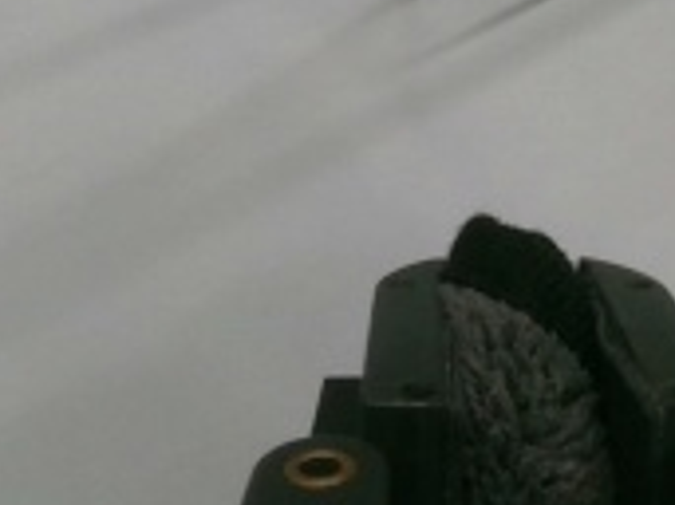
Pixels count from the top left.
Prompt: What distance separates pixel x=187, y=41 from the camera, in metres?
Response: 0.224 m

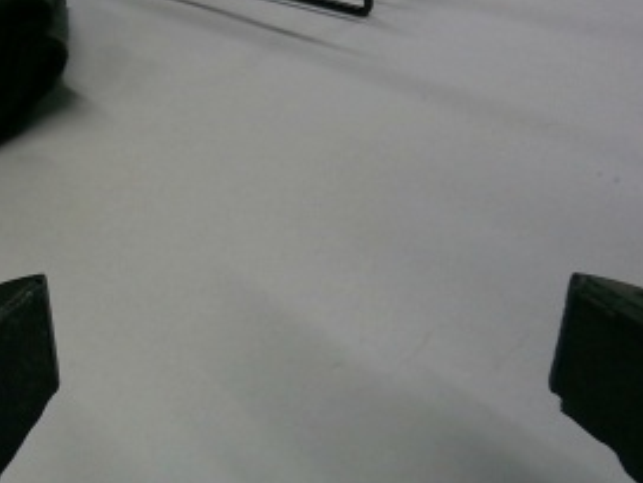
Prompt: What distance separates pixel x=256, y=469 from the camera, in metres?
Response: 0.128 m

